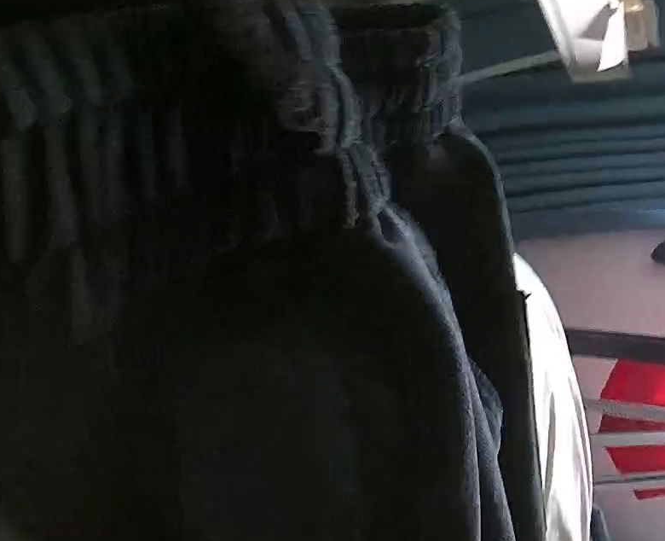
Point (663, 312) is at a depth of 169 cm.
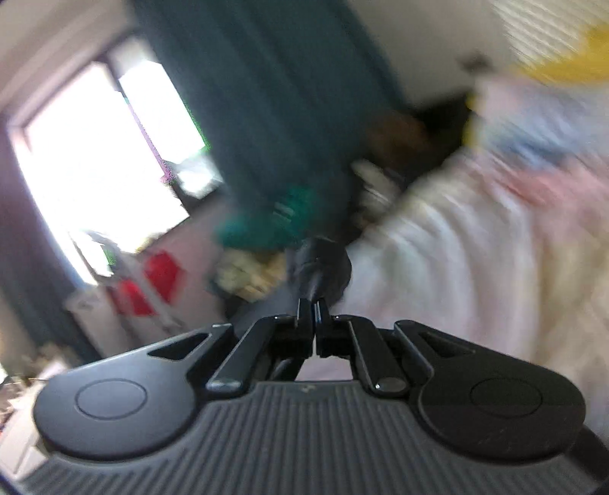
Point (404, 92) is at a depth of 154 cm.
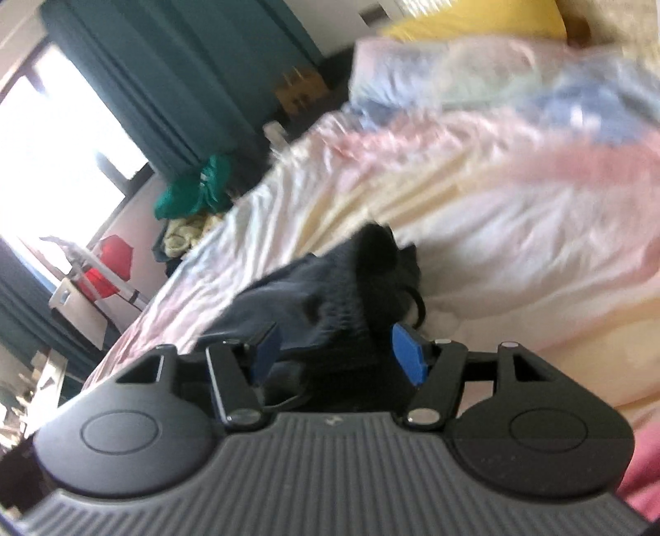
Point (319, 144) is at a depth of 77 cm.
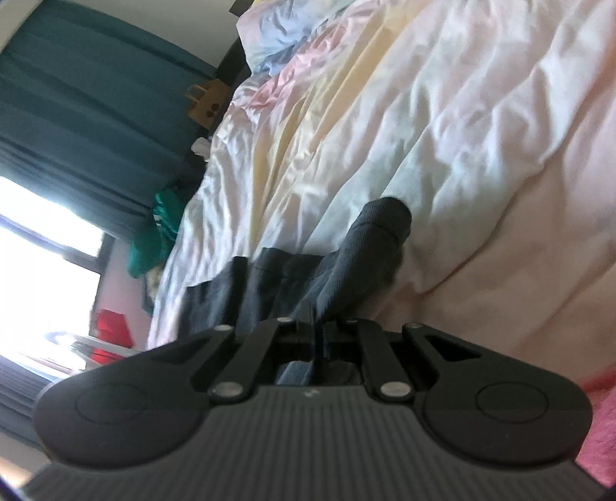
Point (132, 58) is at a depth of 124 cm.
